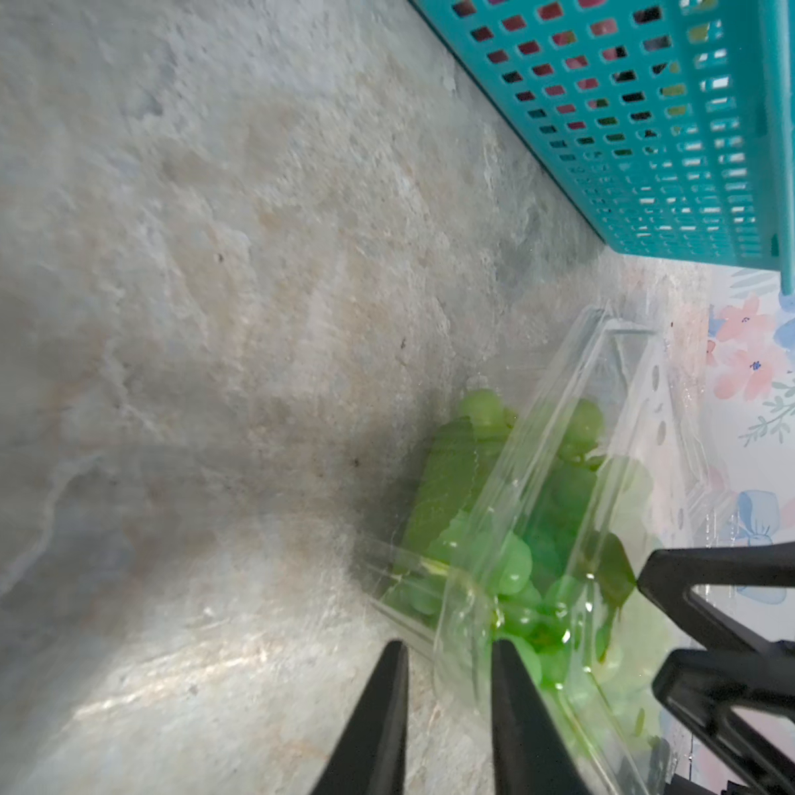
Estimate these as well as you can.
Does the teal basket at (648, 95) appear on the left or right relative to the tool tip? Answer in a sentence.
For the teal basket at (648, 95), it's right.
Should the gripper go up or down in the onboard camera view so it's aimed squarely at the teal basket at (648, 95)? Answer in a sentence.
Nudge it up.
Compute the distance along the gripper's forward axis from the finger tips to the teal basket at (648, 95). Tell me briefly.
12.6 centimeters from the fingertips.
